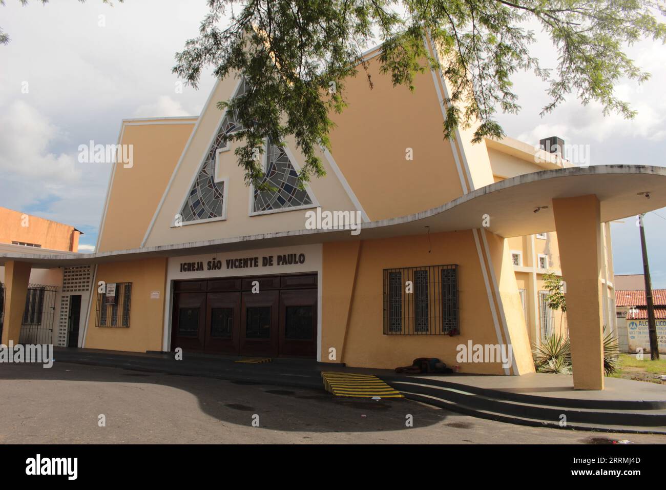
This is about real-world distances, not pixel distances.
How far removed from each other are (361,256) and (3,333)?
14.3m

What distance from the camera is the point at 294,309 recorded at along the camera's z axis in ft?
45.5

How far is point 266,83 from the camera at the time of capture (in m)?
9.09

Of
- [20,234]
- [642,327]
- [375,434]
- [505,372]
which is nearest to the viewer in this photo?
[375,434]

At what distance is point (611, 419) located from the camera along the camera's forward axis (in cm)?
669

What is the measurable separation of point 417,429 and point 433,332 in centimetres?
494

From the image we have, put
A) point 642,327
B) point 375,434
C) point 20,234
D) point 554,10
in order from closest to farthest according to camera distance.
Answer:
point 375,434 → point 554,10 → point 642,327 → point 20,234

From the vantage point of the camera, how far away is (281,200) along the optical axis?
1443 centimetres

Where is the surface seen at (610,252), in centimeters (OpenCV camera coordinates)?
(1433, 41, 2503)

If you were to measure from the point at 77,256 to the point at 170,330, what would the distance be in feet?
15.4

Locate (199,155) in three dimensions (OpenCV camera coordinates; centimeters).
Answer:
(-458, -306, 1661)

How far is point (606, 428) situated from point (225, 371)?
28.4 feet

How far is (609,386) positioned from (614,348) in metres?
3.67

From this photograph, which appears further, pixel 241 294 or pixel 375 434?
pixel 241 294

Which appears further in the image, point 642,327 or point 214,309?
point 642,327

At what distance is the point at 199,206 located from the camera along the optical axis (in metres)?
16.4

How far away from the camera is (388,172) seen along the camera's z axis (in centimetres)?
1258

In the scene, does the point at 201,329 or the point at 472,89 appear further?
the point at 201,329

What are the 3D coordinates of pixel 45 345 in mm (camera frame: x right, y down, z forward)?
(-11294, 3952, 19062)

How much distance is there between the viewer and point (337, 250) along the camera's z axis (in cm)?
1300

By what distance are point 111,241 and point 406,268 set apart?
12.5 m

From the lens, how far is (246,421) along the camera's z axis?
22.0ft

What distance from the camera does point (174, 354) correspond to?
1599 centimetres
